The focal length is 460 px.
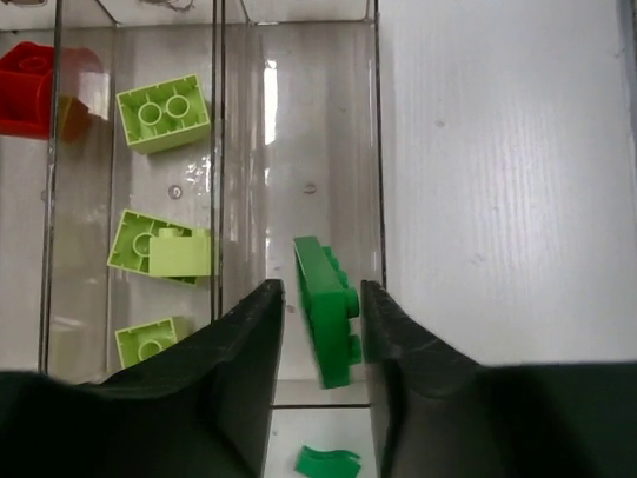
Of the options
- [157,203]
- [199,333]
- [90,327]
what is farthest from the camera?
[157,203]

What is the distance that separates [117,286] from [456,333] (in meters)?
0.202

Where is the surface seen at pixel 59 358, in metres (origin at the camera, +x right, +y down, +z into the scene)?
(-0.124, 0.057, 0.224)

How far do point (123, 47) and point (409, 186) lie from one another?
0.660ft

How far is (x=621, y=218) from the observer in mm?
268

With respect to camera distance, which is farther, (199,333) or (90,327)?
(90,327)

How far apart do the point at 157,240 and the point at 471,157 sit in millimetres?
186

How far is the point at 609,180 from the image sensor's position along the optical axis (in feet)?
0.890

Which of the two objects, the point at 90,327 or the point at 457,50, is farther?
the point at 457,50

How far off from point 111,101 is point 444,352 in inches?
10.96

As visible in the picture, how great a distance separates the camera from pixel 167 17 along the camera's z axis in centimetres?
28.8

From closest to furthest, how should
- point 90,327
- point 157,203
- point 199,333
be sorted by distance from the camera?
point 199,333, point 90,327, point 157,203

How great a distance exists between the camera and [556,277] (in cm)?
26.6

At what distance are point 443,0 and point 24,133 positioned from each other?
0.849ft

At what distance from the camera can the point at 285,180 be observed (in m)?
0.280

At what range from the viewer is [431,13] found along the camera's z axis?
28.9 centimetres

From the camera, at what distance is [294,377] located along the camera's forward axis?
10.45 inches

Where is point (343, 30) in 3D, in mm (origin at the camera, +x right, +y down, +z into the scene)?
(16, -132, 290)

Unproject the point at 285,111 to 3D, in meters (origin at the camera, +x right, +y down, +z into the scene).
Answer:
(-0.020, -0.079, 0.285)

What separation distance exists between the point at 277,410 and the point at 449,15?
0.272 m

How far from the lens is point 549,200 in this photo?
10.69 inches

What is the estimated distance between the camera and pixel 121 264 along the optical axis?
9.79 inches

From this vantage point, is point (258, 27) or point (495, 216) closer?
point (495, 216)
